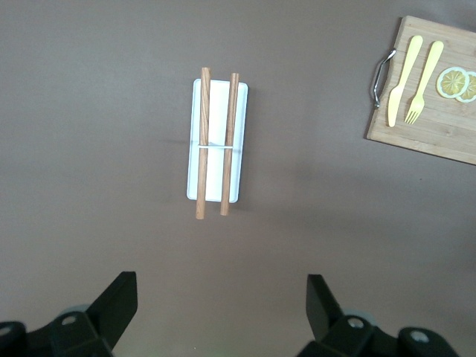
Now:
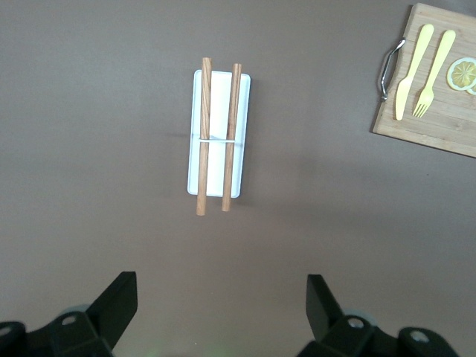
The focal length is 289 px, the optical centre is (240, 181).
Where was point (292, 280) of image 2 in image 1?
[290, 284]
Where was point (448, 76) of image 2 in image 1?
[438, 85]
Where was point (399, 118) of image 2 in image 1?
[391, 125]
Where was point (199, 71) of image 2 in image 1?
[198, 80]
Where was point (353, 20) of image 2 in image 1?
[346, 31]
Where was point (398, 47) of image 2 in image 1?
[389, 57]
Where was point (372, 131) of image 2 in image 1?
[366, 137]
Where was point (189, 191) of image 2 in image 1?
[188, 196]
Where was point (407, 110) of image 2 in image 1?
[400, 117]
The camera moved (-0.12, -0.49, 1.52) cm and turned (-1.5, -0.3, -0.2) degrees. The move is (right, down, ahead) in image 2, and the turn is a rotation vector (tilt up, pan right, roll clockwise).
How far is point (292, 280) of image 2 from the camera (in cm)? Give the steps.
Match in image 1: (290, 284)
Lens distortion: small
Without the rotation = (290, 284) rotated by (1.5, 0.3, 0.2) degrees = (291, 276)
Parallax in y = 276 − 280 = -4 px, too small to triangulate
Depth by eye ≈ 64.2 cm
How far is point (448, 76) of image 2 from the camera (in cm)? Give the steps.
Match in image 1: (438, 85)
Lens distortion: small
Without the rotation = (438, 85) rotated by (1.5, 0.3, 0.2) degrees = (442, 77)
Parallax in x = 442 − 448 = -6 px, too small to triangulate
Depth by eye ≈ 54.5 cm
